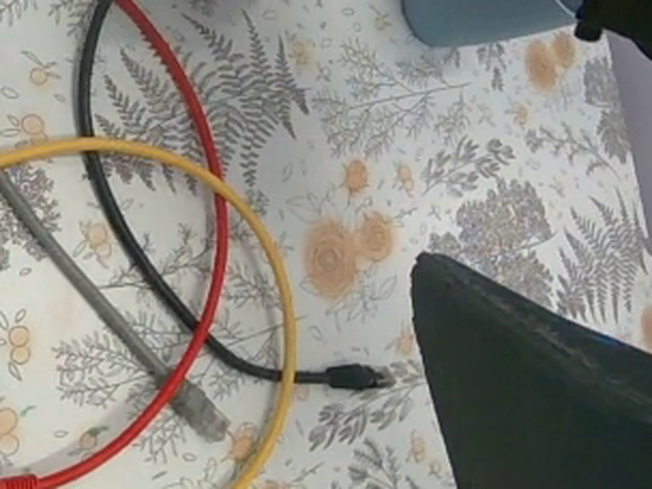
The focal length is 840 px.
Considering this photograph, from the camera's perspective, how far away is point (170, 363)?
0.412 meters

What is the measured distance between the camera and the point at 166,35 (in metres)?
0.427

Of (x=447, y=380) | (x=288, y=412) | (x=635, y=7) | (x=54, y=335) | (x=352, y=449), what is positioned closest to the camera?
(x=447, y=380)

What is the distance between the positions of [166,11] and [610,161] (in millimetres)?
436

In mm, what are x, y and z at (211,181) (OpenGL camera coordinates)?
(-58, 32, -424)

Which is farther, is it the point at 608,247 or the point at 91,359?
the point at 608,247

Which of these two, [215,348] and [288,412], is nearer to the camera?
[215,348]

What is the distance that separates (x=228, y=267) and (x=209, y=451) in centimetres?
9.3

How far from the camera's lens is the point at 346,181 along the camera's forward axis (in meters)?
0.511

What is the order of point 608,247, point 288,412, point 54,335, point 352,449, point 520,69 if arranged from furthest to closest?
point 608,247
point 520,69
point 352,449
point 288,412
point 54,335

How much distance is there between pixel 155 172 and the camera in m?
0.415

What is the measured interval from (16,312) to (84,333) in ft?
0.117

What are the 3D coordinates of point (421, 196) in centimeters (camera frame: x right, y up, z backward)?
(5.9, 3.2, -55.9)

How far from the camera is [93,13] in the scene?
15.41 inches

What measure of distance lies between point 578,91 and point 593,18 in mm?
412

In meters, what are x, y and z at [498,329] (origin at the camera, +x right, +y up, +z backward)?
(0.022, -0.011, -0.119)

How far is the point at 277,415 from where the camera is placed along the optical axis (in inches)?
17.65

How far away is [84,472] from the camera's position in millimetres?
366

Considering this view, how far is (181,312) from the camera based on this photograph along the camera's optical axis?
41.3 centimetres

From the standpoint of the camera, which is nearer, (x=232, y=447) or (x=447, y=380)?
(x=447, y=380)

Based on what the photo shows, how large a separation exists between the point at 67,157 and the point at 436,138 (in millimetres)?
276

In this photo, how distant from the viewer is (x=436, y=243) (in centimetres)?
56.5

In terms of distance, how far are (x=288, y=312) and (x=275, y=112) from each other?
0.369 feet
